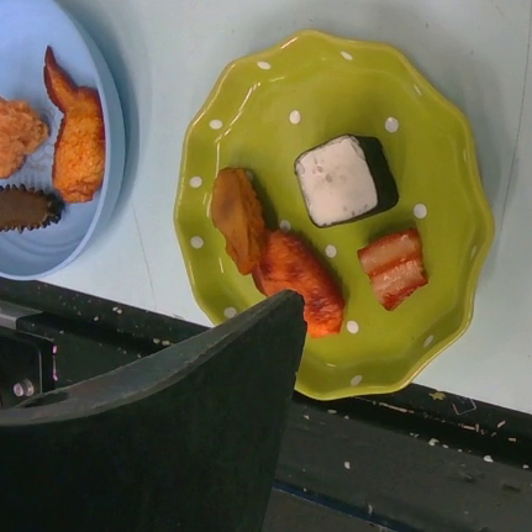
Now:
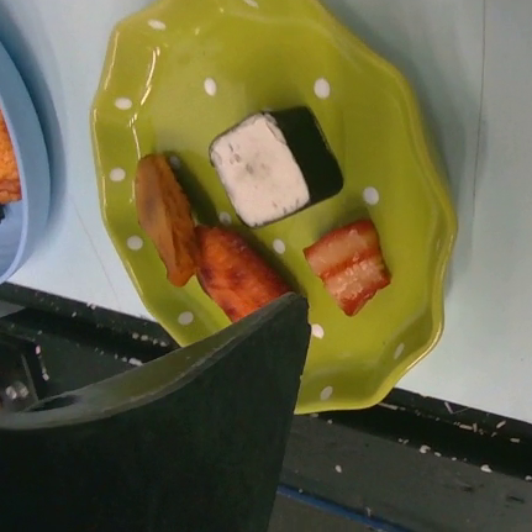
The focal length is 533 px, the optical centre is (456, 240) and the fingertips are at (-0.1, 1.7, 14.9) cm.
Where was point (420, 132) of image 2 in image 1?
[470, 160]
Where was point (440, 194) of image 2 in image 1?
[481, 208]
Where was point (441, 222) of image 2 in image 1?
[479, 231]
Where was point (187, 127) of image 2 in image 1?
[264, 149]
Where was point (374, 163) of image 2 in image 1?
[427, 185]
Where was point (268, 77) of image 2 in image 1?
[346, 113]
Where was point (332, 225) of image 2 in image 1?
[384, 232]
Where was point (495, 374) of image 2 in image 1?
[505, 370]
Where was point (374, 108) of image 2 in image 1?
[433, 141]
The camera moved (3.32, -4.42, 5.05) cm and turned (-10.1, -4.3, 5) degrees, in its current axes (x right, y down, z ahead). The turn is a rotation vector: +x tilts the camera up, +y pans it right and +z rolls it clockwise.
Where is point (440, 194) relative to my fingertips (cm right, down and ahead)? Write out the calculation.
Same point in image 1: (481, 208)
Lens distortion: small
Without the rotation = (481, 208) rotated by (10.1, 4.3, -5) degrees = (515, 107)
Shift in y = 107 − 194 = -87 px
Pixels from centre = 107 − 240 = -133 px
Depth = (focal length × move down − pixels from centre × move ahead) ÷ shift = (533 × (-4.42) − (-133) × 5.05) ÷ (-87) = (-2355.86 − (-671.65)) ÷ (-87) = -1684.21 ÷ (-87) = 19.4 cm
Right of the camera = (x − centre x) × depth ÷ focal length = (440 − 456) × 19.4 ÷ 533 = -0.6 cm
Down from the camera = (y − centre y) × depth ÷ focal length = (194 − 240) × 19.4 ÷ 533 = -1.7 cm
From the fingertips = (right, down, depth) − fingertips = (-0.6, -1.7, 19.4) − (-0.1, 1.7, 14.9) = (-0.5, -3.4, 4.5) cm
Between the fingers? no
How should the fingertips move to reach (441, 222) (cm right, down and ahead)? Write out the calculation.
Same point in image 1: (479, 231)
Lens distortion: small
Without the rotation = (479, 231) rotated by (10.1, 4.3, -5) degrees = (515, 132)
Shift in y = 132 − 222 = -90 px
Pixels from centre = 132 − 240 = -108 px
Depth = (focal length × move down − pixels from centre × move ahead) ÷ shift = (533 × (-4.42) − (-108) × 5.05) ÷ (-90) = (-2355.86 − (-545.4)) ÷ (-90) = -1810.46 ÷ (-90) = 20.1 cm
Right of the camera = (x − centre x) × depth ÷ focal length = (441 − 456) × 20.1 ÷ 533 = -0.6 cm
Down from the camera = (y − centre y) × depth ÷ focal length = (222 − 240) × 20.1 ÷ 533 = -0.7 cm
From the fingertips = (right, down, depth) − fingertips = (-0.6, -0.7, 20.1) − (-0.1, 1.7, 14.9) = (-0.5, -2.4, 5.2) cm
Between the fingers? no
